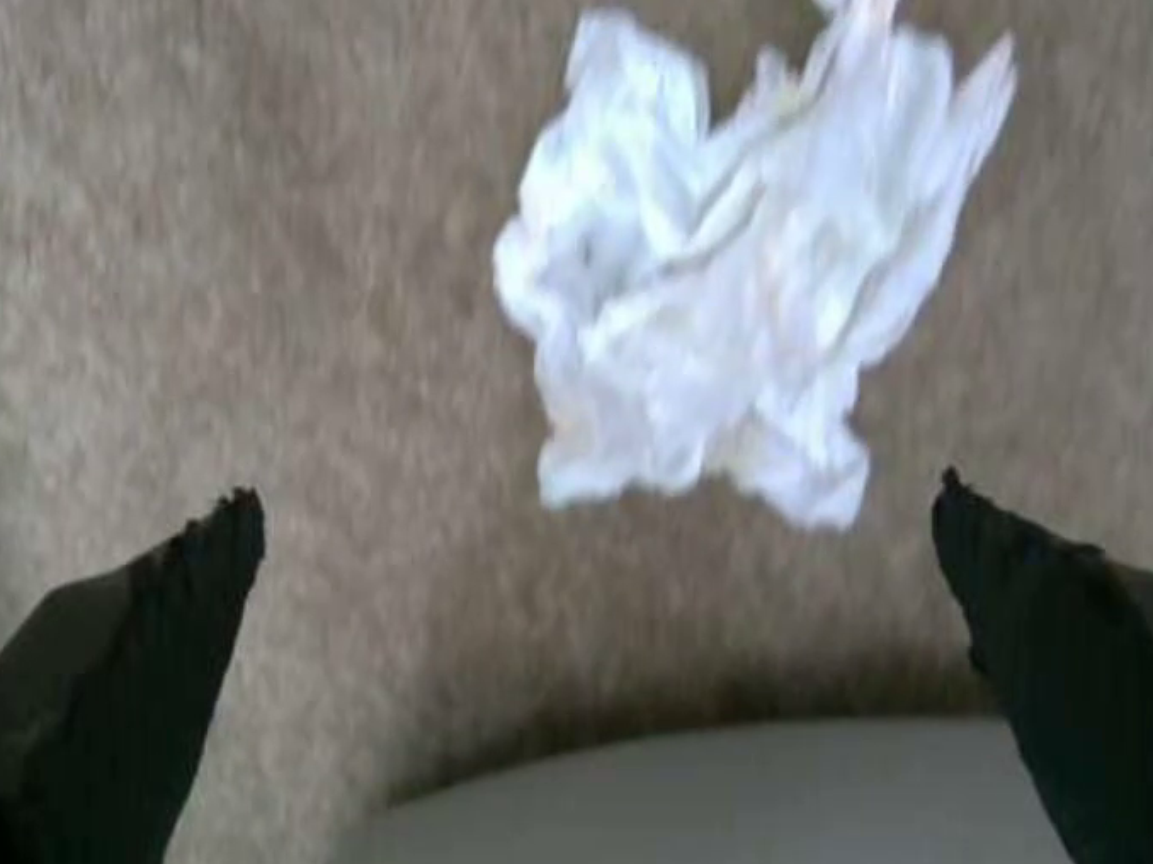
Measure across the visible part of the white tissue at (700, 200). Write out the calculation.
Real size ≈ 8.1 cm
Edge pixels: (540, 140), (930, 286)
Apparent size = √((930 − 540)² + (286 − 140)²) = 416 px
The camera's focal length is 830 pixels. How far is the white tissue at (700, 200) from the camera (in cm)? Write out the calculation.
Distance = focal length × real size / apparent size = 830 × 8.1 / 416 = 16.2 cm
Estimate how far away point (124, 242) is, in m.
0.227
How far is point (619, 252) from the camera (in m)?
0.176
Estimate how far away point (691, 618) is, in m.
0.232
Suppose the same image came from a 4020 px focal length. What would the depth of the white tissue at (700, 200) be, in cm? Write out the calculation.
Distance = focal length × real size / apparent size = 4020 × 8.1 / 416 = 78.3 cm
